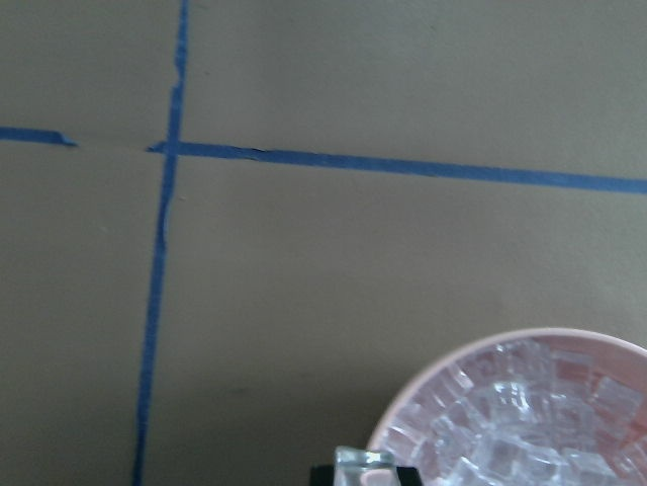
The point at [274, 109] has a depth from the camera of 34.7 cm.
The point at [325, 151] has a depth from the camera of 34.4 cm.
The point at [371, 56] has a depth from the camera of 34.5 cm.
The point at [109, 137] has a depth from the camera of 35.4 cm.
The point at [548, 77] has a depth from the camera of 33.6 cm.
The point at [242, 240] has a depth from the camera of 34.5 cm.
